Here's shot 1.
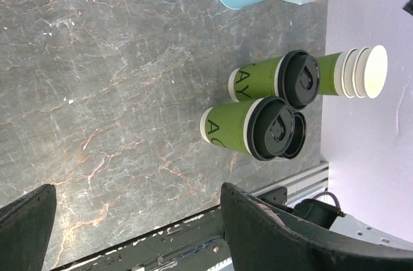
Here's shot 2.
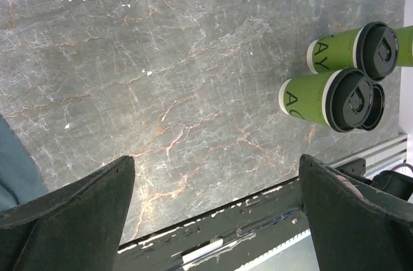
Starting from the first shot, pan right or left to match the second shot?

left

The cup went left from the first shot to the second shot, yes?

no

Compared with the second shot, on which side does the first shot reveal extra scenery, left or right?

right

